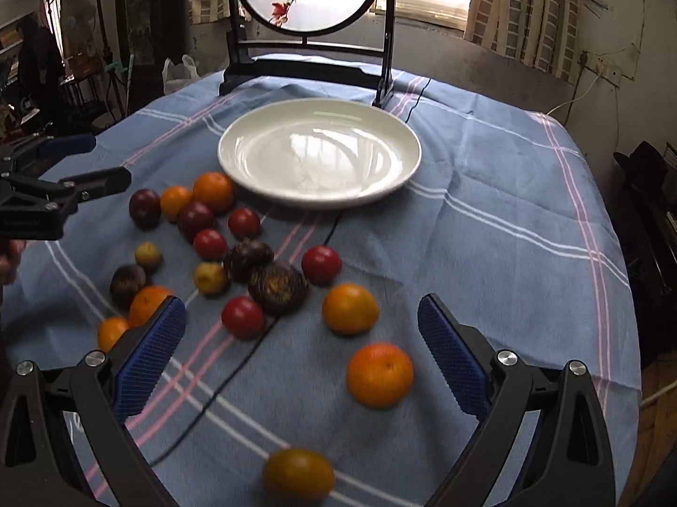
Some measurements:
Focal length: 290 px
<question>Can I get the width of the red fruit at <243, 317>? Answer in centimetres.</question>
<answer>3.2 centimetres</answer>
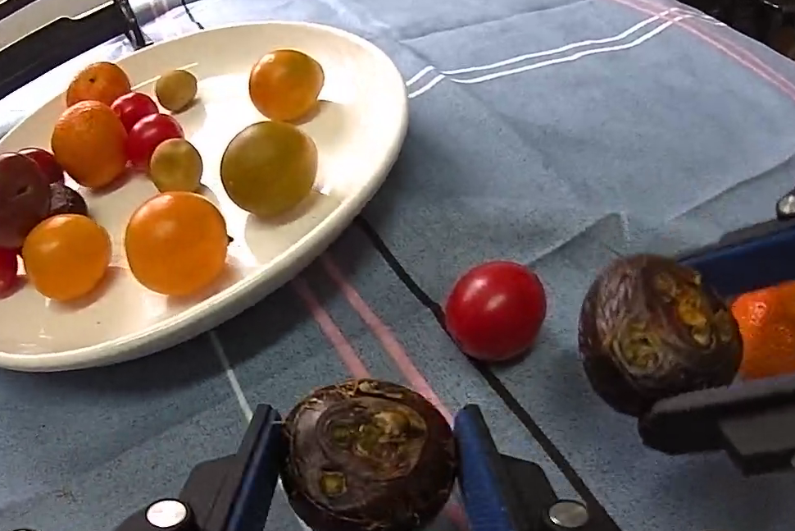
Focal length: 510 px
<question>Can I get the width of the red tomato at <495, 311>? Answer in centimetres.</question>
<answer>3.0 centimetres</answer>
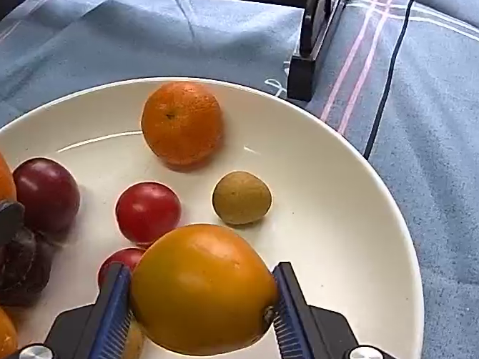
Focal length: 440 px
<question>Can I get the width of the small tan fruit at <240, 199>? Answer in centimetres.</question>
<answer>2.9 centimetres</answer>
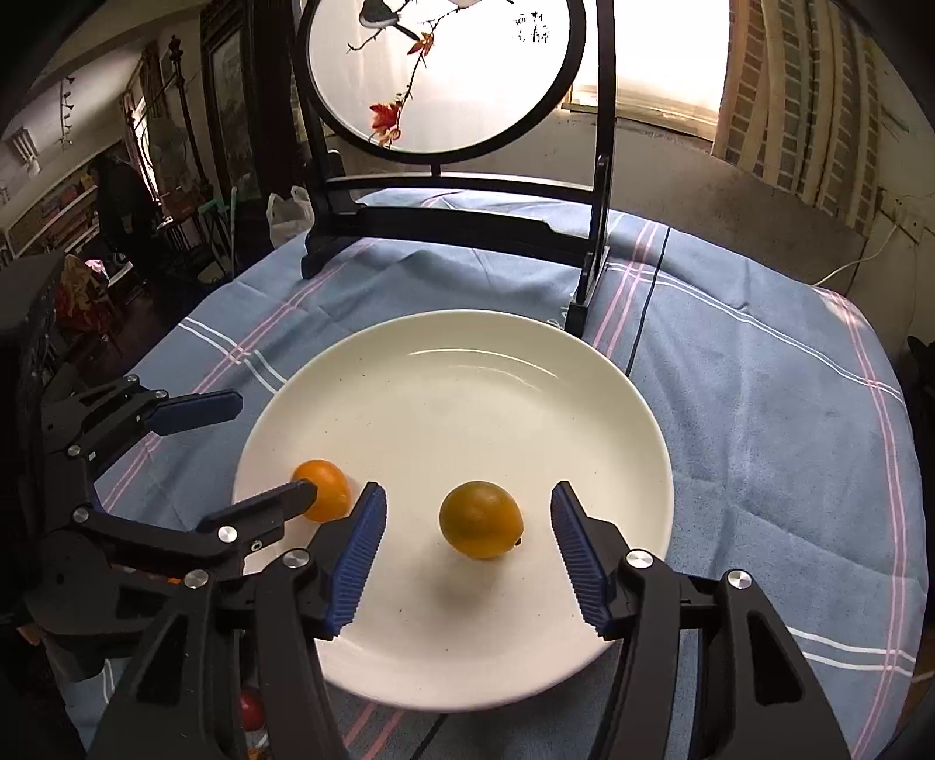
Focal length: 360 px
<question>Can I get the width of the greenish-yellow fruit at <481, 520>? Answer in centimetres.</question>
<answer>3.8 centimetres</answer>
